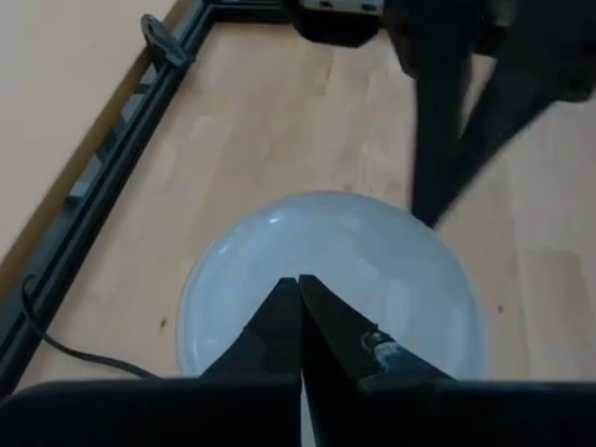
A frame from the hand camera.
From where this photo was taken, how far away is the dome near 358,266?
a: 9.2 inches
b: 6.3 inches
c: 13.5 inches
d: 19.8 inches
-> b
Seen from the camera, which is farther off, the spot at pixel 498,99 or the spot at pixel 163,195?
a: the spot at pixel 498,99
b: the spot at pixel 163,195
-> b
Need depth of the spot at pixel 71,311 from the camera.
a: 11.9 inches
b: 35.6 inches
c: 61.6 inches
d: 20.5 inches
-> a
